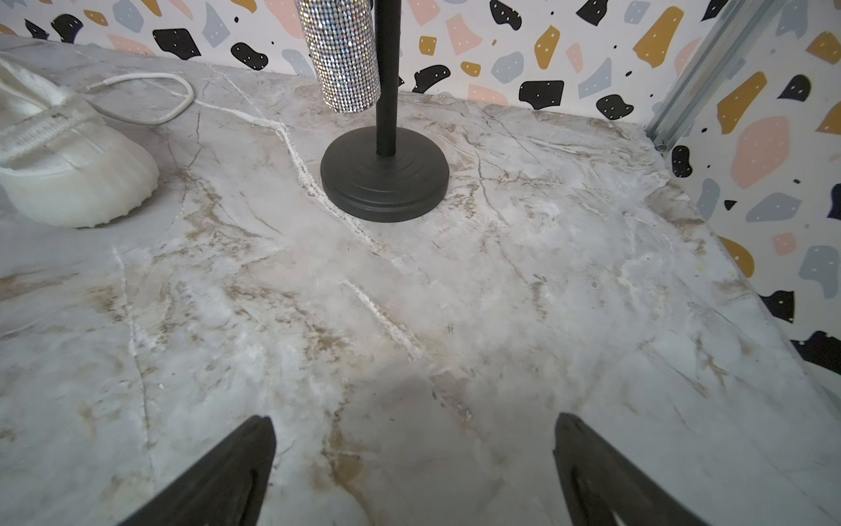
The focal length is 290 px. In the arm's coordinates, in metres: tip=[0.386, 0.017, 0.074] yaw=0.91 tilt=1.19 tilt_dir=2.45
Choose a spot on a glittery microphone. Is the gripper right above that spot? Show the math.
Glittery microphone: at (337, 23)
Where the gripper would land: (407, 464)
Offset right in the picture ≈ -0.045 m
Offset up in the picture ≈ 0.159 m
Picture right, in the arm's axes = (cos(yaw), sin(yaw)) = (cos(0.91), sin(0.91)) = (0.614, 0.790)
Picture up, in the arm's axes = (-sin(yaw), cos(yaw)) = (-0.790, 0.614)
Move = offset right * picture right + offset up * picture up = -0.045 * (0.614, 0.790) + 0.159 * (-0.790, 0.614) = (-0.153, 0.062) m
New position = tip + move = (0.386, 0.017) + (-0.153, 0.062) = (0.233, 0.079) m
Length of the move = sqrt((-0.153)^2 + 0.062^2) = 0.165 m
Lined up (within 0.02 m)? 0.165 >= 0.02, so no
